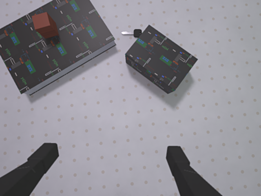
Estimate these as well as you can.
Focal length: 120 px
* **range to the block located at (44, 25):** 0.218 m
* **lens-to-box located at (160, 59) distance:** 0.219 m
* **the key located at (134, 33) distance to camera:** 0.266 m
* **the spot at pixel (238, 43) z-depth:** 0.268 m
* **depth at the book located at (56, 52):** 0.241 m
